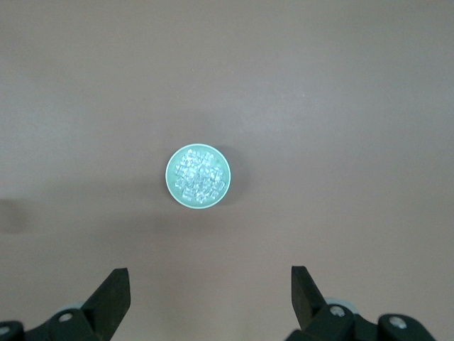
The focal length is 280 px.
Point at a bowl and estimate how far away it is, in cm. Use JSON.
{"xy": [172, 187], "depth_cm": 58.5}
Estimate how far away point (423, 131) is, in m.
0.608
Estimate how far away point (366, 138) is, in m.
0.611
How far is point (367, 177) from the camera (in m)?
0.620
